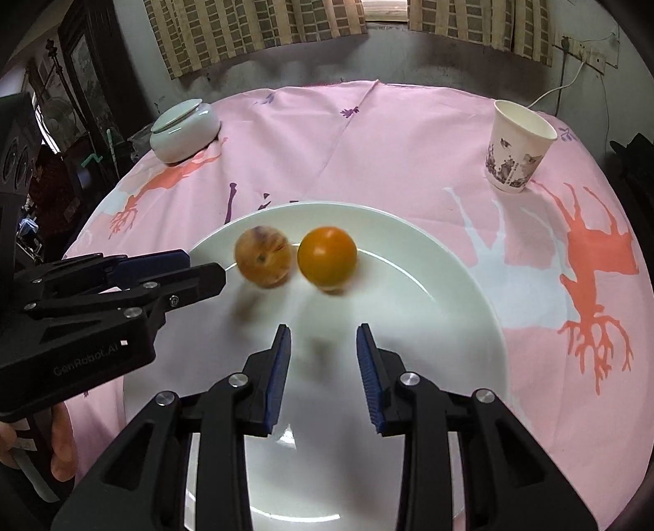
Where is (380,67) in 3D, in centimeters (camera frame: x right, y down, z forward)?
(19.1, -70.9, 69.5)

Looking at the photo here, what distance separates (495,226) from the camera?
189 mm

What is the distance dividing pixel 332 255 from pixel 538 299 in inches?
6.33

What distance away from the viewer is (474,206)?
20.6cm

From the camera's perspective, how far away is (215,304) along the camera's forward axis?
183mm

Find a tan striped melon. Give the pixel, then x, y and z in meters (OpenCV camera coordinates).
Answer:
(264, 255), at (-0.040, -0.006, 0.161)

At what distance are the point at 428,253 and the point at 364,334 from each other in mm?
77

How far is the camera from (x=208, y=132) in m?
0.362

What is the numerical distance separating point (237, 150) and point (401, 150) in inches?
8.79

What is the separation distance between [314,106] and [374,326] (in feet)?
1.216

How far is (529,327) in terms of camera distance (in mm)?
135

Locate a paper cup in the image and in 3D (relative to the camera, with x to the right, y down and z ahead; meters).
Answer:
(519, 146), at (0.175, -0.108, 0.163)

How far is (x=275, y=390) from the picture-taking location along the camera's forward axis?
0.079 metres

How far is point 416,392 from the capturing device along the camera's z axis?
2.72 inches

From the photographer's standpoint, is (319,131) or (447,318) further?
(319,131)

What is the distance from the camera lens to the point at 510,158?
0.594ft

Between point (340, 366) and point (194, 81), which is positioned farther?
point (194, 81)

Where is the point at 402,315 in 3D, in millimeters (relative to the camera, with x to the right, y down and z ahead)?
(48, 32, 157)

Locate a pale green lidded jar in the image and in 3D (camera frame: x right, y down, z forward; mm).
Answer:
(186, 129), at (-232, -225, 330)

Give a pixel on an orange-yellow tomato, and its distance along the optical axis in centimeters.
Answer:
[327, 255], 14.6 centimeters

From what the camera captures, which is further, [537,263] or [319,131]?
[319,131]

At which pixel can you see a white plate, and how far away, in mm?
(432, 262), 154 mm
